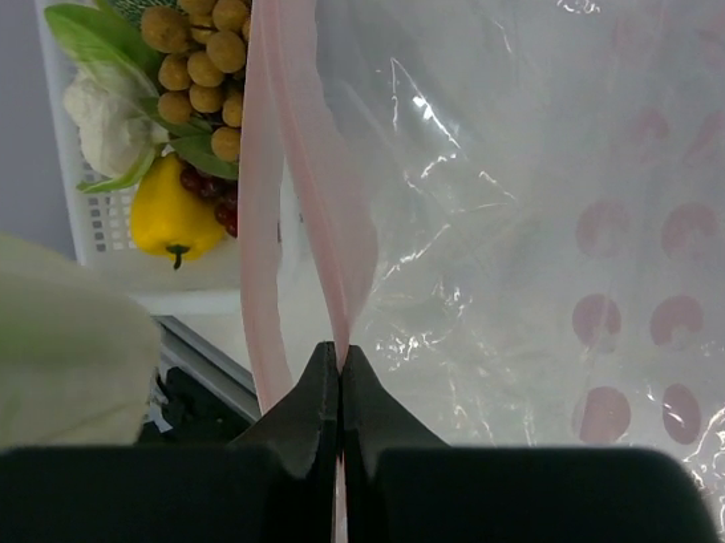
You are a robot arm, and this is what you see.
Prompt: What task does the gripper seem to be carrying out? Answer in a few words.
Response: Handling a clear plastic bag, probably to pack produce

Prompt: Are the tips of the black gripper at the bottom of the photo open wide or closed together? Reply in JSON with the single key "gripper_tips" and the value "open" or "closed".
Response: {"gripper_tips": "closed"}

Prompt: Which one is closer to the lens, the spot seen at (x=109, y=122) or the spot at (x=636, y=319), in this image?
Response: The spot at (x=636, y=319).

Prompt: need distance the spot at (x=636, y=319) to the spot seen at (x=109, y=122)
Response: Roughly 382 millimetres.

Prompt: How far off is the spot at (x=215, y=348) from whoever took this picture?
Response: Roughly 526 millimetres.

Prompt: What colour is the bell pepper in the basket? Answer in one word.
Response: Yellow

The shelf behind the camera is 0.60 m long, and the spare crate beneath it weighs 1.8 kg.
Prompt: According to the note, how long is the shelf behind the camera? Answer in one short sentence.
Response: The shelf is 0.60 m long.

